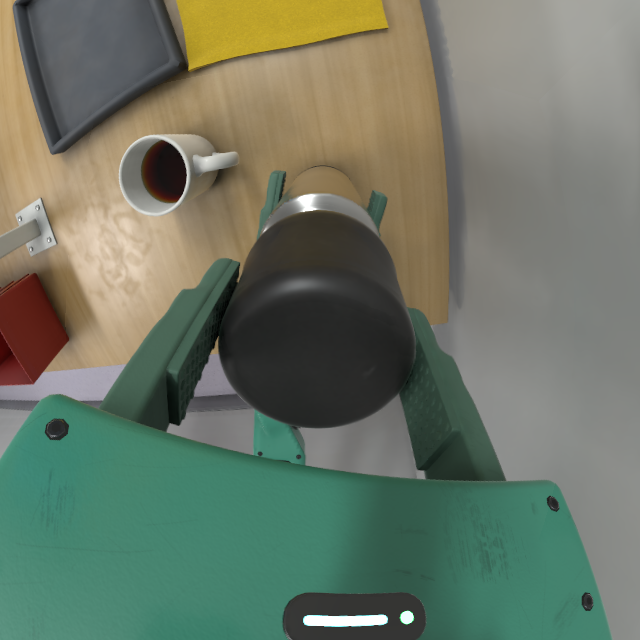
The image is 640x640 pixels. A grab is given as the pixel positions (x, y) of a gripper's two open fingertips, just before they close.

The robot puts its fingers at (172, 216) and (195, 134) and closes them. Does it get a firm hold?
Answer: Yes

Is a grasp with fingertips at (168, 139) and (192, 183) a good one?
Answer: No

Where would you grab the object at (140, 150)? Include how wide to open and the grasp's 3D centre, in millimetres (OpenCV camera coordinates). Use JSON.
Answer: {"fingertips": [[183, 206], [196, 129]], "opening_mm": 90, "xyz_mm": [-144, -166, 311]}

